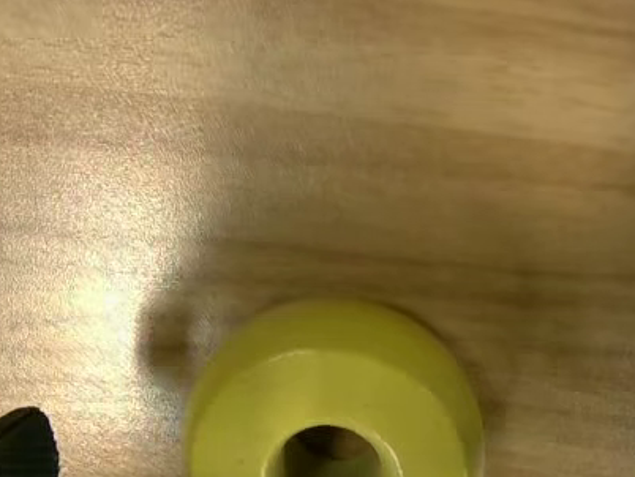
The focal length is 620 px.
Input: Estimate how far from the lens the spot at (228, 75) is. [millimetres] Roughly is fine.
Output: roughly 100 mm
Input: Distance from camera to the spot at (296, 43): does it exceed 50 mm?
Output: yes
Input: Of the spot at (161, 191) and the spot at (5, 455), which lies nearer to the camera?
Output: the spot at (5, 455)
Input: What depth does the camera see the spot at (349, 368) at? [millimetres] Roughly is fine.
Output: roughly 89 mm
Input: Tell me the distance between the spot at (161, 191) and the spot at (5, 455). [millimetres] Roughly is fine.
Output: roughly 46 mm
